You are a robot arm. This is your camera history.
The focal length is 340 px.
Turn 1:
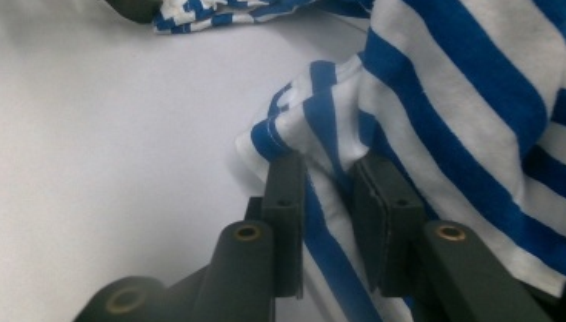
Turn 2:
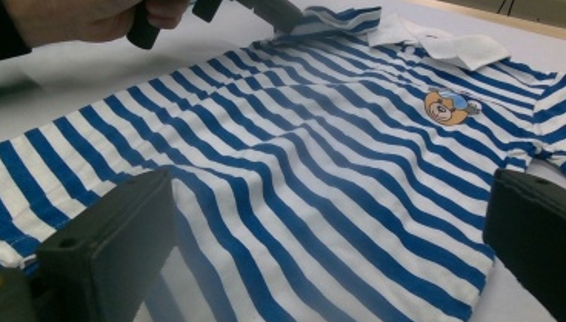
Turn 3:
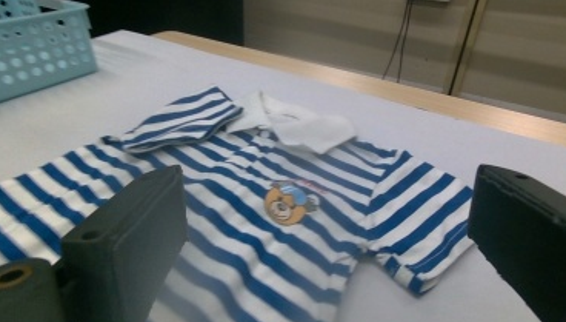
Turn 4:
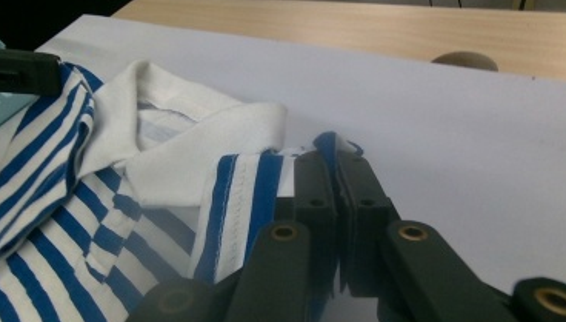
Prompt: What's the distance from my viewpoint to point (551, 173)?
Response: Estimated at 15.4 cm.

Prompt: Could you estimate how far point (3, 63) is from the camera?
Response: That's 21.1 cm.

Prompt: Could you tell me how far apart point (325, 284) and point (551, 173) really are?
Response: Roughly 14.4 cm.

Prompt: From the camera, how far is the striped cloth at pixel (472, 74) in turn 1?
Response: About 6.8 cm.

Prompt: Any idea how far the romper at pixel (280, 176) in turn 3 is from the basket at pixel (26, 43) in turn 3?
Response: About 34.8 cm, straight-line.

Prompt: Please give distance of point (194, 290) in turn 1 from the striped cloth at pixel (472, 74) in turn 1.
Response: About 6.9 cm, straight-line.

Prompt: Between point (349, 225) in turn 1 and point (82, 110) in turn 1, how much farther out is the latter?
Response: Point (82, 110) in turn 1 is 4.9 cm farther back.

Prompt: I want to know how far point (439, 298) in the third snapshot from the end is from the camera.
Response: About 13.8 cm from the camera.

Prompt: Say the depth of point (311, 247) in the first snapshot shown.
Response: Point (311, 247) in the first snapshot shown sits about 8.7 cm away.

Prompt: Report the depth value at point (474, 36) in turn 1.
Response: I'd say 6.5 cm.

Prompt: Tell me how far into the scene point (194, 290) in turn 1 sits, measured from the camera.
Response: 6.0 cm or so.

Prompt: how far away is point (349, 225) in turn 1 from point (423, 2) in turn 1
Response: They're about 5.6 cm apart.

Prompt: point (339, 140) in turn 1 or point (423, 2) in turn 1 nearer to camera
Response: Point (423, 2) in turn 1 is closest.

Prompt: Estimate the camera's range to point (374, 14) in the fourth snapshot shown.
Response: That's 32.3 cm.

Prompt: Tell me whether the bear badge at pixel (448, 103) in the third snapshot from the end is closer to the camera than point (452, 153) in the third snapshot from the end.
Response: Nope

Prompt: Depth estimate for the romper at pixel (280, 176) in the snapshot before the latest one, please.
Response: Around 27.3 cm.

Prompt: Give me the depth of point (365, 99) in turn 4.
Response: The depth is 22.4 cm.

